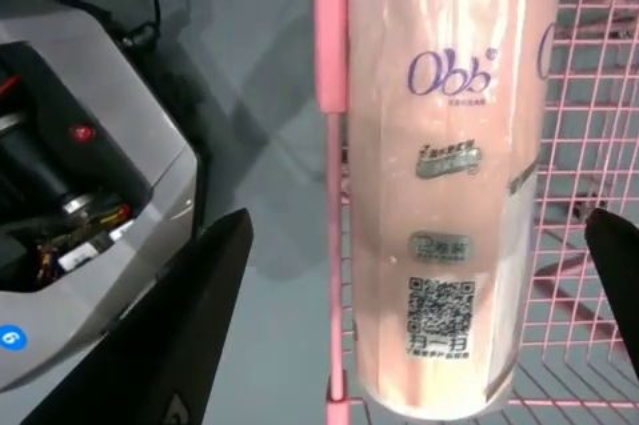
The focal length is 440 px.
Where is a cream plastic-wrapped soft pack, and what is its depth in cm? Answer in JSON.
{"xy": [447, 55], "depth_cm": 15.1}
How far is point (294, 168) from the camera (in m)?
0.86
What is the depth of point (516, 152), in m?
0.17
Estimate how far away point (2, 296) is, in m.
0.70
